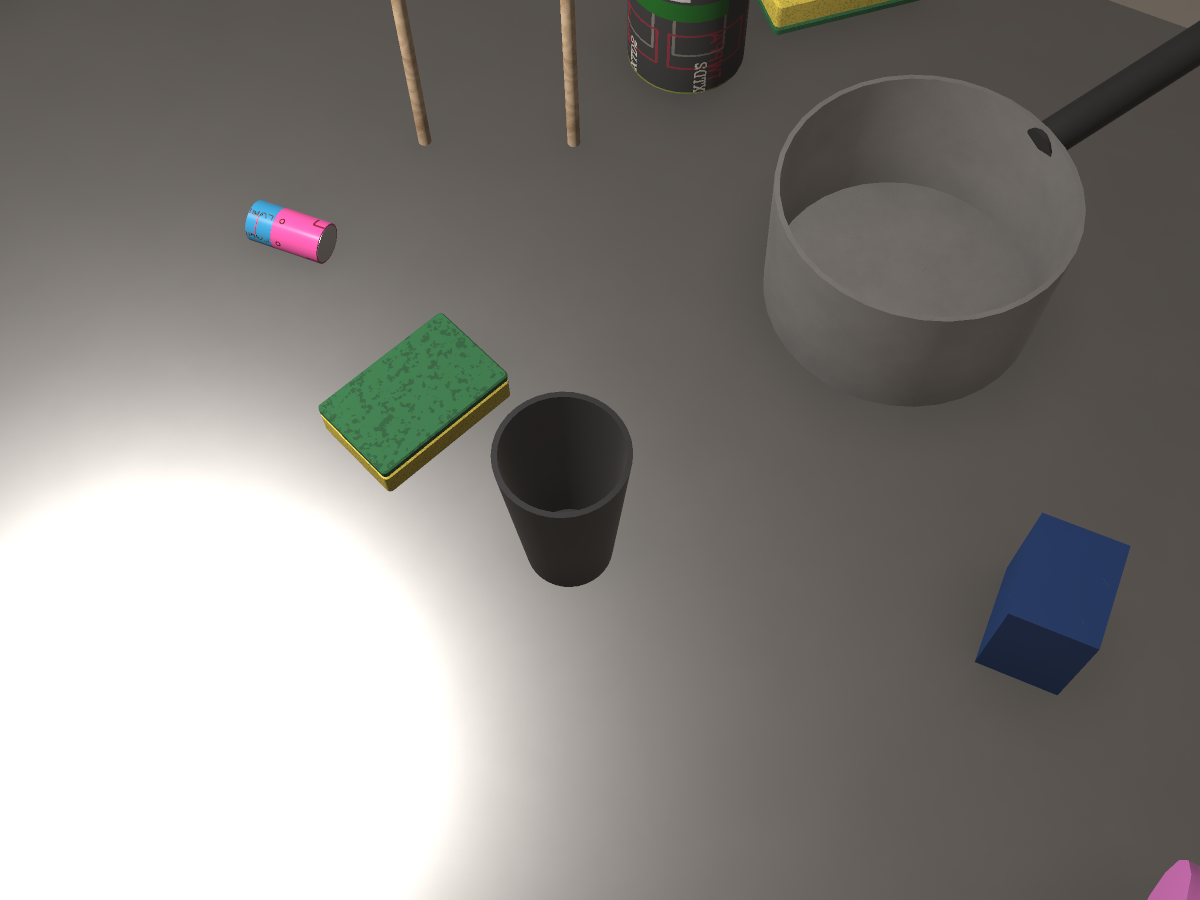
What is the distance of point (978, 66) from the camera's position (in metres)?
0.923

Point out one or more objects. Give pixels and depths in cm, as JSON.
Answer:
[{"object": "cup", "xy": [564, 475], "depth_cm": 74.0}, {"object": "pot", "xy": [932, 226], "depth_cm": 85.7}]

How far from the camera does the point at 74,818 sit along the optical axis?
0.698m

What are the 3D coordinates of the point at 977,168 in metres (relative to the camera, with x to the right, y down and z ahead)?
(0.230, -0.172, 0.837)

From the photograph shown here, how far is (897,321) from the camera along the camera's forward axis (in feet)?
2.374

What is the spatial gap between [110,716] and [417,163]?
0.393m

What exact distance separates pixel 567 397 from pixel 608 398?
13.0 centimetres

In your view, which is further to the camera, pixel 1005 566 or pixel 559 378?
pixel 559 378

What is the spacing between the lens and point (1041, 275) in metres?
0.813

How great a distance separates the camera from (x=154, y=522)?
2.540 ft

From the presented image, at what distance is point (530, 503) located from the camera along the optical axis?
0.742 metres

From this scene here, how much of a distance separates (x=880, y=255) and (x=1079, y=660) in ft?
0.948

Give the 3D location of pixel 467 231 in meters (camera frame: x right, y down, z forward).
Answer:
(-0.084, -0.138, 0.865)

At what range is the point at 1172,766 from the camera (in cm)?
70.2

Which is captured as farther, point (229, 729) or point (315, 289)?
point (315, 289)

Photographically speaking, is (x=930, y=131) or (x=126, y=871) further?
(x=930, y=131)

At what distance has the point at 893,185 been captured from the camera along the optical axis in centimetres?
87.2

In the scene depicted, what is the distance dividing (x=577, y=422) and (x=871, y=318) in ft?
0.555
